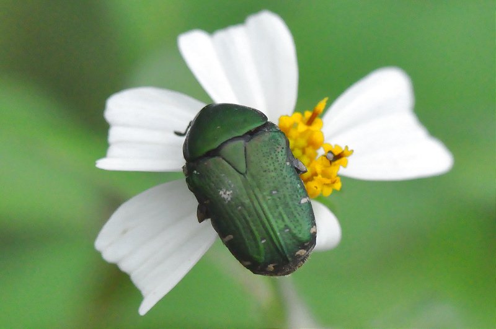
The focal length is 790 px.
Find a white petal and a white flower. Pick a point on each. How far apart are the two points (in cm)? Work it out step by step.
White petal: pixel (155, 239), depth ≈ 5.6 cm
White flower: pixel (263, 88), depth ≈ 6.2 cm
Gap in the image plane ≈ 1.4 cm
Depth gap = 6.2 - 5.6 = 0.6 cm
Straight-line distance = sqrt(gap in the image plane^2 + depth gap^2) = sqrt(1.4^2 + 0.6^2) = 1.5 cm
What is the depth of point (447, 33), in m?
0.07
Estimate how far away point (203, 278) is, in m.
0.07
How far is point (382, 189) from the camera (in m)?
0.07
